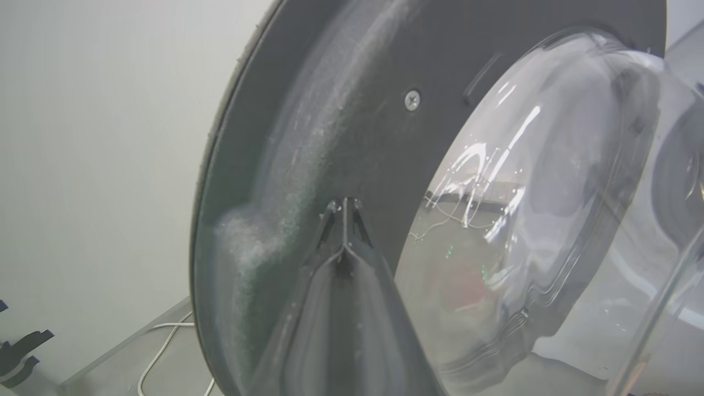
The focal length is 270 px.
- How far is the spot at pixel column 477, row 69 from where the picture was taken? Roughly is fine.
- 12 cm
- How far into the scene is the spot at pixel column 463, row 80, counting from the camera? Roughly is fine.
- 12 cm
